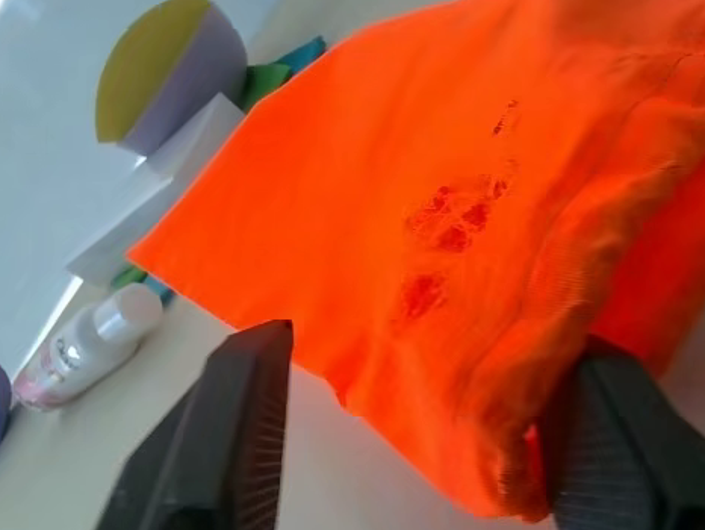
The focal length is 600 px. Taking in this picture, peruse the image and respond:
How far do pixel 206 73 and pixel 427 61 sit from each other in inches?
10.42

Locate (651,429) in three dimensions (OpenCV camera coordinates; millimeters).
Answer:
(35, 19, 68)

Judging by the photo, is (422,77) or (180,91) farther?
(180,91)

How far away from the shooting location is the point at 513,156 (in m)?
0.119

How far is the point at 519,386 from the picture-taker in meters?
0.079

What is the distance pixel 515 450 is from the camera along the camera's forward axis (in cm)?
7.8

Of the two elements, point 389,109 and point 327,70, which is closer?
point 389,109

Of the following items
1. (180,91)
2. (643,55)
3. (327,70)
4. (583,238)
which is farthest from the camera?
(180,91)

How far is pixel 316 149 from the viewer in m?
0.226

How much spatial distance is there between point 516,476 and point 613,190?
4.5 centimetres

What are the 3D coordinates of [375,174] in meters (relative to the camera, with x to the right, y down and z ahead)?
(0.007, -0.026, 0.177)

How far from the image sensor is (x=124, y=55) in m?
0.425

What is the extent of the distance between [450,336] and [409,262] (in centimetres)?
3.2

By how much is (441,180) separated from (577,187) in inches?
1.58

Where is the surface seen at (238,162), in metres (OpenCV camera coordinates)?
(-0.045, -0.040, 0.239)

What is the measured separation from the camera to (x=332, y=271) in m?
0.170

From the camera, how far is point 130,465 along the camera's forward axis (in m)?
0.068

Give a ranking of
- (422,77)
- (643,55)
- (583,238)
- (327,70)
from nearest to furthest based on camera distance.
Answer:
(583,238) < (643,55) < (422,77) < (327,70)

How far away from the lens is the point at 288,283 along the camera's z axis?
190 millimetres

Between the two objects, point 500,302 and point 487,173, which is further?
point 487,173

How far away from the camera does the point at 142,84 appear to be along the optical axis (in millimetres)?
416

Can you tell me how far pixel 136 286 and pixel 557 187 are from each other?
266 mm

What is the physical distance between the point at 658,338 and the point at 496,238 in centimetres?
3.2
